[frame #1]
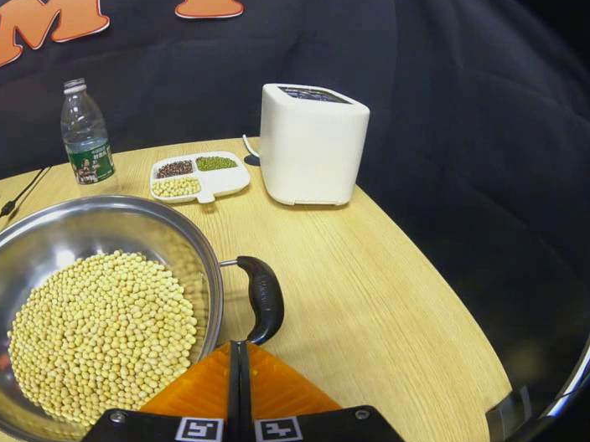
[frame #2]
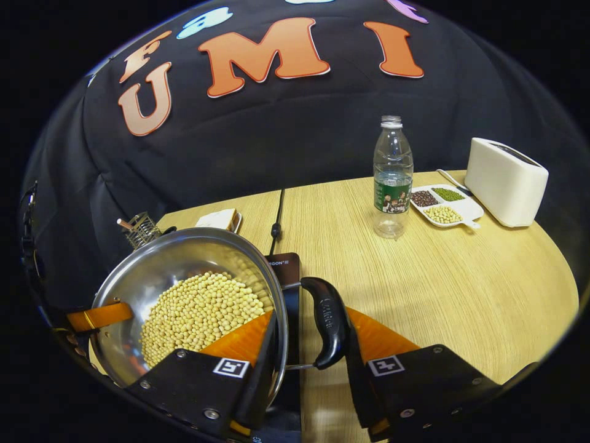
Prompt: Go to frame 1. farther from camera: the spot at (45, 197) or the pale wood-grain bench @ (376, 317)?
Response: The spot at (45, 197)

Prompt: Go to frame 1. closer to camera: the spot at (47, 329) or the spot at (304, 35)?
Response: The spot at (47, 329)

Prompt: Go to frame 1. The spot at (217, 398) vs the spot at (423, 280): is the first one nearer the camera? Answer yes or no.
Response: Yes

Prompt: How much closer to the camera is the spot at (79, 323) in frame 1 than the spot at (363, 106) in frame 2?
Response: 30.8 cm

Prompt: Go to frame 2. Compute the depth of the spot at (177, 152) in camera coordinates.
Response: 56.5 cm

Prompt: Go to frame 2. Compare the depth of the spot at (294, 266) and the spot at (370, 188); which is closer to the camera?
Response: The spot at (294, 266)

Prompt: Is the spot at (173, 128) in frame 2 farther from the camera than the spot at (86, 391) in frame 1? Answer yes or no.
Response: Yes

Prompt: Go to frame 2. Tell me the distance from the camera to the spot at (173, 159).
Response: 58.3 cm

